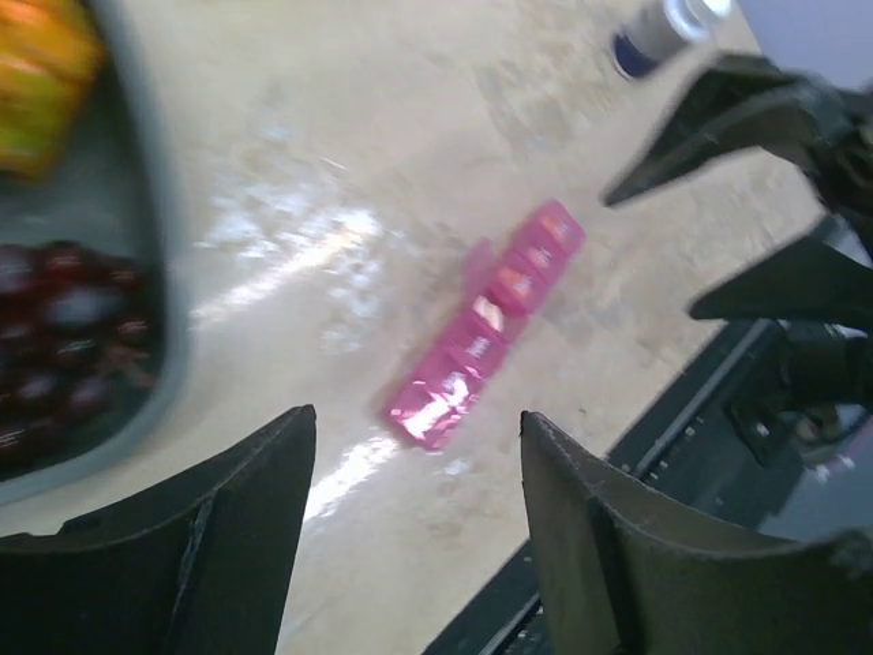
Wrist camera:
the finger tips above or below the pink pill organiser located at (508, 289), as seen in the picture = below
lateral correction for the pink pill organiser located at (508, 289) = right
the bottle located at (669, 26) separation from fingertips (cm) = 42.2
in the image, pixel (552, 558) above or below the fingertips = below
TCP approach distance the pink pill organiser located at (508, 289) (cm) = 18.1
